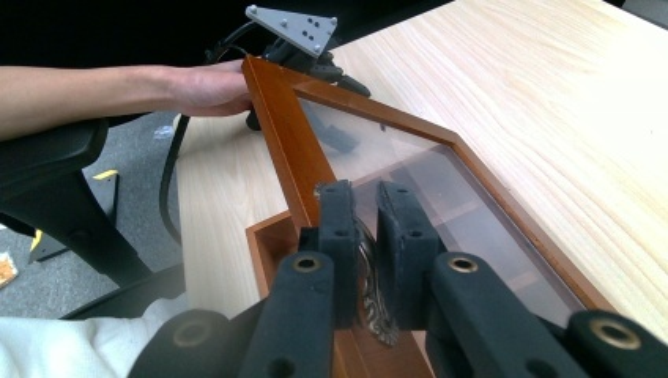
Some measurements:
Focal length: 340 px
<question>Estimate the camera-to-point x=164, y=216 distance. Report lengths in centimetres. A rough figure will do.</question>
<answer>Roughly 49 centimeters from the viewpoint.</answer>
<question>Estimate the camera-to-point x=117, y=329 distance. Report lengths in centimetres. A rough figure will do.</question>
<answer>Roughly 40 centimeters from the viewpoint.</answer>
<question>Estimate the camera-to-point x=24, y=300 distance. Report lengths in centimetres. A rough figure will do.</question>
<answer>Roughly 118 centimeters from the viewpoint.</answer>
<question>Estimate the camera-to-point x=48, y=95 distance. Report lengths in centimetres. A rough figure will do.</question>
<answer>Roughly 34 centimeters from the viewpoint.</answer>
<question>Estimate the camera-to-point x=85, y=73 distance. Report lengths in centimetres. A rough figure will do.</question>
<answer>Roughly 35 centimeters from the viewpoint.</answer>
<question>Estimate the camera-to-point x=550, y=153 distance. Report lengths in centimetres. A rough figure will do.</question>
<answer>Roughly 33 centimeters from the viewpoint.</answer>
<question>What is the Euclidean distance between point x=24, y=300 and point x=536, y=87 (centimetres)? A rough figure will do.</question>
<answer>About 161 centimeters apart.</answer>
